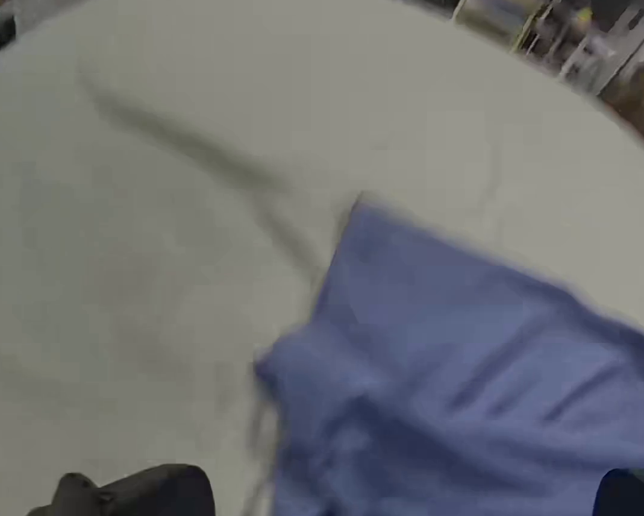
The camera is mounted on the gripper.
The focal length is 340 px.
**Question:** What's the 3D distance pixel column 491, row 67 to pixel column 385, row 97? Report lengths in cm. A rough figure will do.
**Answer:** 48

**Question:** What's the depth to pixel column 475, row 64? Report lengths in cm. A rough figure will do.
**Answer:** 66

**Question:** Distance from camera to pixel column 564, row 72 minus distance to pixel column 385, row 97: what is it? Report lengths in cm. A rough figure will do.
**Answer:** 174

**Question:** hey which is further back, pixel column 491, row 67 or pixel column 340, row 266
**Answer:** pixel column 491, row 67

**Question:** What's the camera depth reading for pixel column 342, row 60? Report lengths in cm. A rough figure will do.
**Answer:** 48

